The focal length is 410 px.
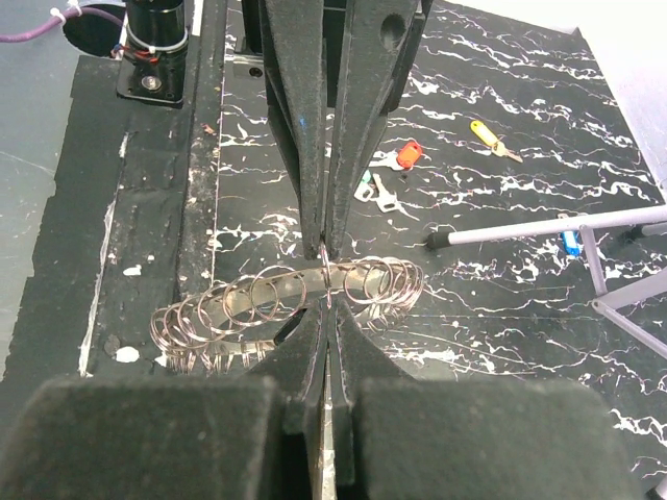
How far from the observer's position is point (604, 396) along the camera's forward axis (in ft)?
1.516

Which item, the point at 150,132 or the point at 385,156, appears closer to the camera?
the point at 150,132

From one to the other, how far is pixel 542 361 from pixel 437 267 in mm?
158

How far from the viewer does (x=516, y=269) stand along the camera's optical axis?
50.5cm

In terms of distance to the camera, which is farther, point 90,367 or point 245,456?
point 90,367

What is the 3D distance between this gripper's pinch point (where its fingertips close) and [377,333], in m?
0.275

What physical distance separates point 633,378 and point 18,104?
746 millimetres

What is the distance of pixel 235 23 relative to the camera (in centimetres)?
55.1

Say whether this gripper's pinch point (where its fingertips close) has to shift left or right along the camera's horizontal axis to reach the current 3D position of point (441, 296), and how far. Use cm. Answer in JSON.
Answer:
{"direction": "right", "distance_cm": 12.1}

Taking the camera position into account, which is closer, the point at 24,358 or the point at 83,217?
the point at 24,358

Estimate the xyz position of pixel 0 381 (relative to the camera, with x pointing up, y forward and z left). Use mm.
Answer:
(-97, 307, 254)

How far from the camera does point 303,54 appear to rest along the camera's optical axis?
0.415 feet

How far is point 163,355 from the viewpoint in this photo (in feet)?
1.158

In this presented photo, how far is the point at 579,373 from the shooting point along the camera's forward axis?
0.466 metres

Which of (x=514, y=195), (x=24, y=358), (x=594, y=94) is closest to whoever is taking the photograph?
(x=24, y=358)

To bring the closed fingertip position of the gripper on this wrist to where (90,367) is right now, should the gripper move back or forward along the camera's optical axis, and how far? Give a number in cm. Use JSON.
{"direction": "forward", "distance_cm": 18.1}

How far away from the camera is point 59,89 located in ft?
1.407

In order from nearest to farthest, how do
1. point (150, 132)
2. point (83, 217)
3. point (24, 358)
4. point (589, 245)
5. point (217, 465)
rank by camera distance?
point (217, 465)
point (24, 358)
point (83, 217)
point (589, 245)
point (150, 132)

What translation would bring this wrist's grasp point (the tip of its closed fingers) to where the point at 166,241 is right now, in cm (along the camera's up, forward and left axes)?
(3.2, 24.7, 16.1)

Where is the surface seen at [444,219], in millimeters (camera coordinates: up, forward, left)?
(43, 505, -137)

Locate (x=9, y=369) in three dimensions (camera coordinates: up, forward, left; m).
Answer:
(-0.089, 0.312, 0.250)

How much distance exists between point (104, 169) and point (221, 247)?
0.141 m

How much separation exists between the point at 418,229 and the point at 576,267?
23.3 cm

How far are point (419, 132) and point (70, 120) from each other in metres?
0.415

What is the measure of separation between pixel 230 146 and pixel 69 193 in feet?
0.550

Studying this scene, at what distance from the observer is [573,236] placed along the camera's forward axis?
21.92 inches

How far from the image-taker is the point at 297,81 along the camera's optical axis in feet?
0.423
